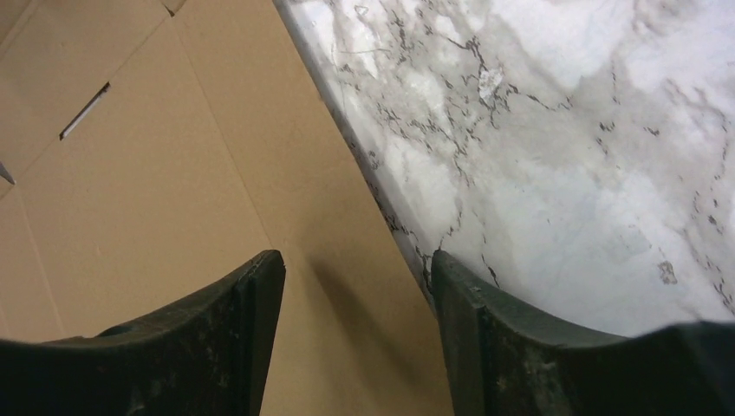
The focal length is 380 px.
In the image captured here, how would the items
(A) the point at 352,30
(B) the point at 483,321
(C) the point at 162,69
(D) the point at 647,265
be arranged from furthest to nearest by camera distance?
(C) the point at 162,69 > (A) the point at 352,30 > (D) the point at 647,265 > (B) the point at 483,321

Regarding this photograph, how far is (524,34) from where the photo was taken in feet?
0.461

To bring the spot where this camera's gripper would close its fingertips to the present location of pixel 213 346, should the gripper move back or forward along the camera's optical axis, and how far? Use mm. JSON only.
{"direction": "back", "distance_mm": 69}

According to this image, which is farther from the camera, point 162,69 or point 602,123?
point 162,69

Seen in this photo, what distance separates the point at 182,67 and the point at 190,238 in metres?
0.094

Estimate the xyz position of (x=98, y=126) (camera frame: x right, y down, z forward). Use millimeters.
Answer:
(-168, -52, 231)

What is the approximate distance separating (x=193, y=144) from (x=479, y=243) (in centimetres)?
15.6

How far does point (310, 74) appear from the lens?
175 millimetres

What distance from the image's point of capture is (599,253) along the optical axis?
132mm

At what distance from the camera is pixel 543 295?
13.9cm

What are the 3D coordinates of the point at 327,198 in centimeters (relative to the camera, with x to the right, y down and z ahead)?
(-1.9, -0.5, 17.1)

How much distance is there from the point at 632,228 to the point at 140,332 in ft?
0.481

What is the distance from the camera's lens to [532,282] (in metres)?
0.141

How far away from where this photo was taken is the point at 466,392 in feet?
0.294

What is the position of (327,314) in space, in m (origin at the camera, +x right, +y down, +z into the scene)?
(-0.019, 0.047, 0.171)

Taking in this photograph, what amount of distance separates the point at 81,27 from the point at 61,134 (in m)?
0.070

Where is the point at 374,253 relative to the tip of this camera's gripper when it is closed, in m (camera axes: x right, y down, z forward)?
(0.007, 0.000, 0.014)

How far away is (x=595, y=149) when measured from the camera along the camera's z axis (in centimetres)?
13.2

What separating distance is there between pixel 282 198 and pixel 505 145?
0.102 m

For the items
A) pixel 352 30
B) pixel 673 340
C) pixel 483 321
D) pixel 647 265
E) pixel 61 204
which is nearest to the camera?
pixel 673 340

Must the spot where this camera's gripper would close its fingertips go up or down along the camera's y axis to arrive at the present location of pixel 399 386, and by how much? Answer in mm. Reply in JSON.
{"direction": "down", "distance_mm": 56}

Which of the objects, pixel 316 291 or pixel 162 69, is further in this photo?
pixel 162 69

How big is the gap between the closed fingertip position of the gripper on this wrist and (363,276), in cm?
1.8

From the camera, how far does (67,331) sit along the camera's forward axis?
247 millimetres

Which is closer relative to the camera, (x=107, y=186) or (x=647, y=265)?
(x=647, y=265)

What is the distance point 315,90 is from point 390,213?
67 mm

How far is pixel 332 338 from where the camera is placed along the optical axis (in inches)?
6.72
